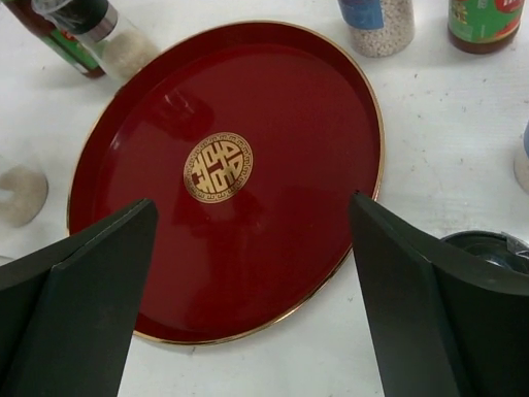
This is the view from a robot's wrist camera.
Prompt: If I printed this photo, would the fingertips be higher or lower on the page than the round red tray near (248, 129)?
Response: Lower.

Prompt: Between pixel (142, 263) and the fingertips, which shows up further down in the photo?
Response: Pixel (142, 263).

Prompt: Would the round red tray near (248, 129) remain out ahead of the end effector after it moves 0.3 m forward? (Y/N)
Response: N.

